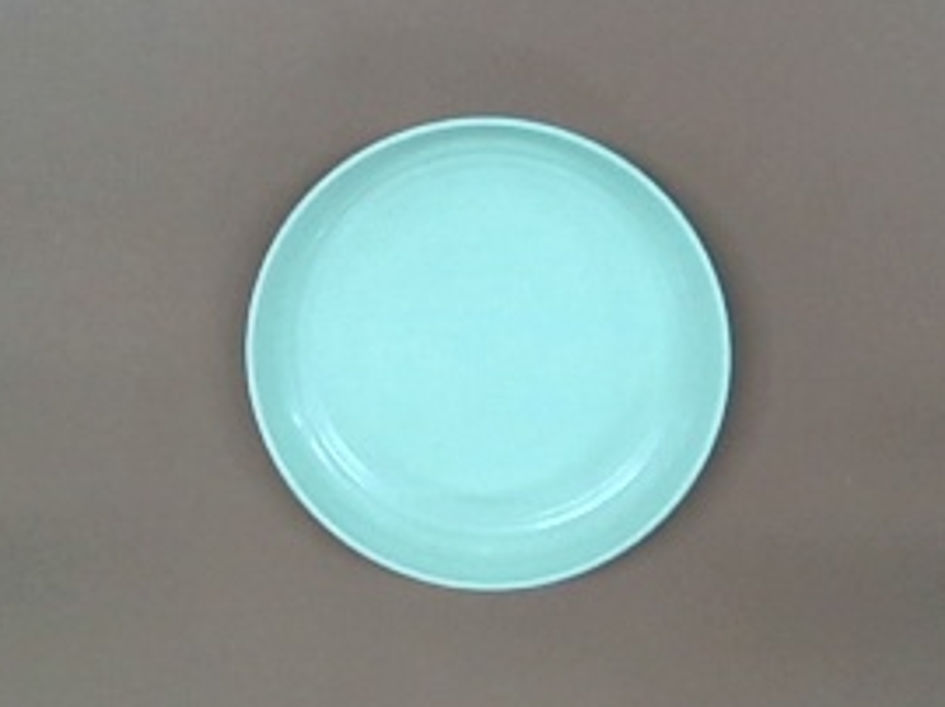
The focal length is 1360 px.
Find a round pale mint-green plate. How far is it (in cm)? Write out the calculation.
Position in the image: (484, 320)
Edge pixels: (250, 355), (729, 355)
Size in pixels = 729 − 250 = 479 px
Actual size ≈ 19.8 cm
Distance = focal length × actual size / size in pixels = 1360 × 19.8 / 479 = 56.2 cm
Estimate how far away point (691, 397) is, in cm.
56.3
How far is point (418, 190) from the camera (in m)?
0.558
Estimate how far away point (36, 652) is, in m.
0.610
